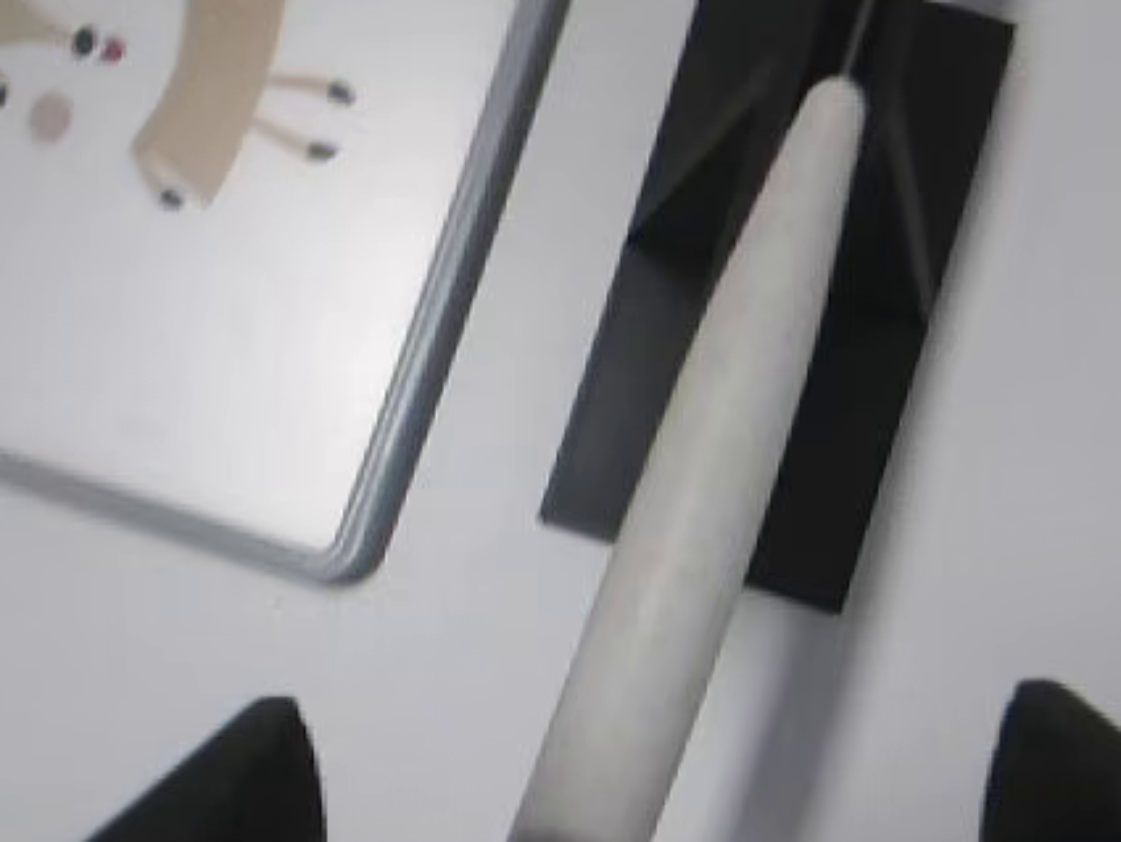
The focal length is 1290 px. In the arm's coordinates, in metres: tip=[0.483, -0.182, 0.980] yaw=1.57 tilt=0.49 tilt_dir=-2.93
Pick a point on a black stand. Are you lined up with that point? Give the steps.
Black stand: at (895, 201)
Spot straight below the gripper: (695, 731)
Gap right in the picture ≈ 0.035 m
Gap up in the picture ≈ 0.092 m
Picture right, in the arm's axes = (cos(yaw), sin(yaw)) = (cos(1.57), sin(1.57)) = (0.001, 1.000)
Picture up, in the arm's axes = (-sin(yaw), cos(yaw)) = (-1.000, 0.001)
Move = gap right * picture right + gap up * picture up = 0.035 * (0.001, 1.000) + 0.092 * (-1.000, 0.001) = (-0.092, 0.035) m
Target = tip + move = (0.483, -0.182) + (-0.092, 0.035) = (0.391, -0.147) m
Length of the move = sqrt((-0.092)^2 + 0.035^2) = 0.098 m
Lined up (within 0.02 m)? 0.098 >= 0.02, so no
